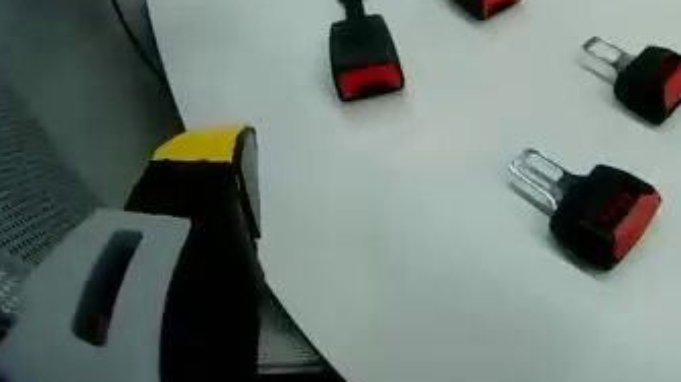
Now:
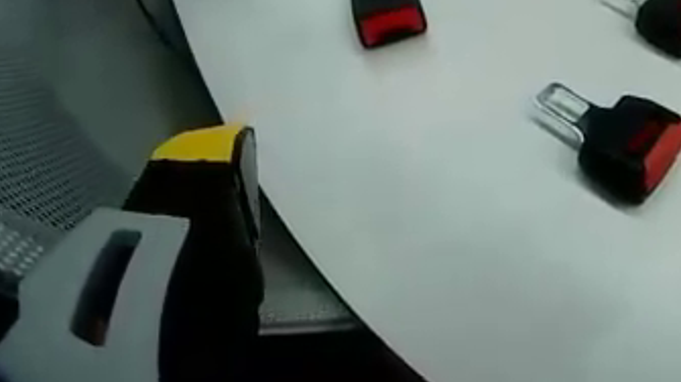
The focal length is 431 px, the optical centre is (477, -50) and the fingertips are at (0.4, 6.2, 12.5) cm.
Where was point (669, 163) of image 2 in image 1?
[639, 233]
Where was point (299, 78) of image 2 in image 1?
[276, 126]
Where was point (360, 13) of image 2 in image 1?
[338, 65]
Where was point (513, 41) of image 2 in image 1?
[490, 103]
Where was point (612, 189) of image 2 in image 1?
[582, 256]
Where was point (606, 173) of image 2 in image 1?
[577, 241]
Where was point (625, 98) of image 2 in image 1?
[598, 167]
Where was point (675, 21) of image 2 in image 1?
[654, 89]
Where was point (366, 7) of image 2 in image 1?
[345, 59]
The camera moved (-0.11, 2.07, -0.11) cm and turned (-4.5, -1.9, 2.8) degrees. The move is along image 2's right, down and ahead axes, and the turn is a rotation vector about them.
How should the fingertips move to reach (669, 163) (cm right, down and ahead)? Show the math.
Same point in image 1: (639, 233)
Lens distortion: too large to triangulate
Estimated depth ≈ 20.0 cm
Right of the camera ≈ 10.6 cm
Down from the camera ≈ 11.8 cm
From the fingertips = (right, down, depth) - fingertips = (10.6, 11.8, 20.0) - (0.4, 6.2, 12.5) = (10.2, 5.6, 7.5) cm
Between the fingers? no
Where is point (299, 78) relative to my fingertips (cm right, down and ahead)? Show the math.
Same point in image 1: (276, 126)
Lens distortion: too large to triangulate
Estimated depth ≈ 29.6 cm
Right of the camera ≈ -13.4 cm
Down from the camera ≈ 9.7 cm
From the fingertips = (right, down, depth) - fingertips = (-13.4, 9.7, 29.6) - (0.4, 6.2, 12.5) = (-13.8, 3.5, 17.1) cm
Between the fingers? no
